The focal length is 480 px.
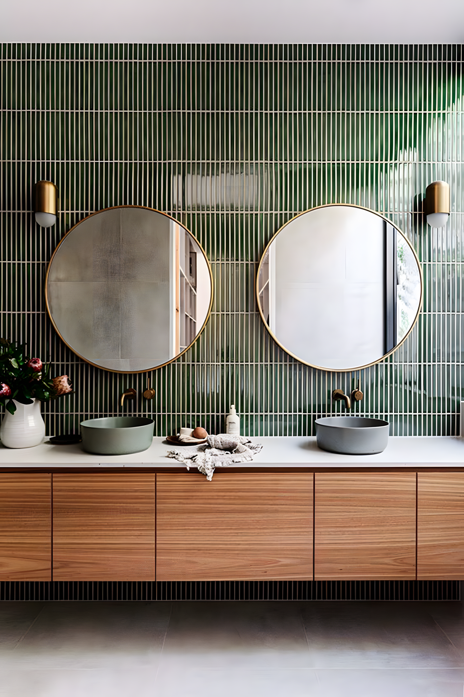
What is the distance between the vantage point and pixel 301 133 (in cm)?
250

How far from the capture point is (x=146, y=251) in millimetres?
2475

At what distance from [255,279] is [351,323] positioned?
1.80 ft

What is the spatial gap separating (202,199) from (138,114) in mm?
555

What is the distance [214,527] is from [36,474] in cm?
78

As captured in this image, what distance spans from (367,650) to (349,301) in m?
1.61

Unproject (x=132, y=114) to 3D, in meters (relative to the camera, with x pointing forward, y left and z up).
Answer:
(2.49, 0.52, 1.22)

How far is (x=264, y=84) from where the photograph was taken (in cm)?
249

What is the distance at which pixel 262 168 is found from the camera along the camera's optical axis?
2.50 meters

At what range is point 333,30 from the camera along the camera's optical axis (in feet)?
7.84

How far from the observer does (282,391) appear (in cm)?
251

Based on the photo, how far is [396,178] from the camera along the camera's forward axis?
8.21 ft

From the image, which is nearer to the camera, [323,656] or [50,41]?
[323,656]

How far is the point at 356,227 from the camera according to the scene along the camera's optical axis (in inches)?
97.8

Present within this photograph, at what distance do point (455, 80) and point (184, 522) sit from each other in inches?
102

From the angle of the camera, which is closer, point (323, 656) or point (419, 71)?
point (323, 656)

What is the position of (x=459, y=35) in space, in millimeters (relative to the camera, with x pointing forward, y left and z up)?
(2439, -1163, 1597)

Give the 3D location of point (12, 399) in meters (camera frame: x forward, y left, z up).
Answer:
(2.18, 1.00, -0.23)

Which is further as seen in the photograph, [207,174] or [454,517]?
[207,174]

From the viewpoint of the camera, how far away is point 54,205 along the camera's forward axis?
7.97ft

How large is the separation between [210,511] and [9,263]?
1639mm
